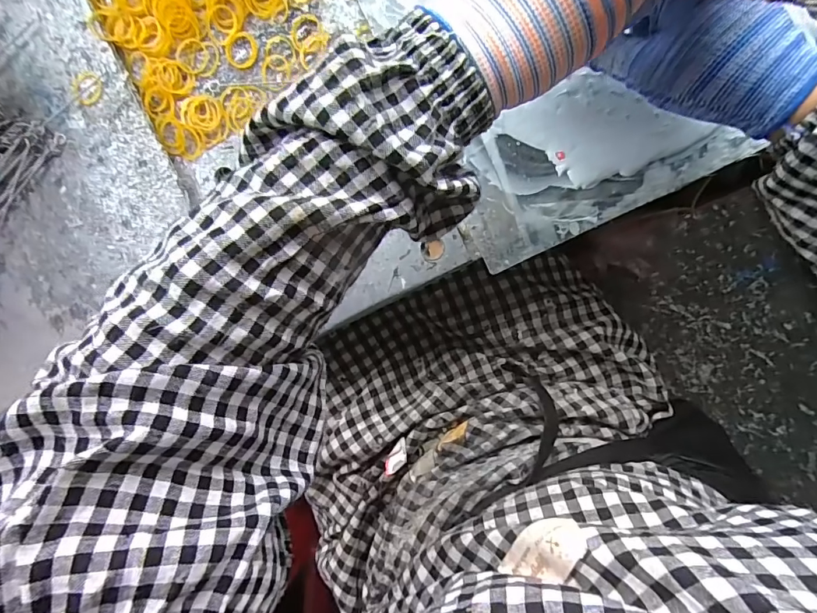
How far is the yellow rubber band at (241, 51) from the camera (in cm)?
38.2
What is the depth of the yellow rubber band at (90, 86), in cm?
39.4
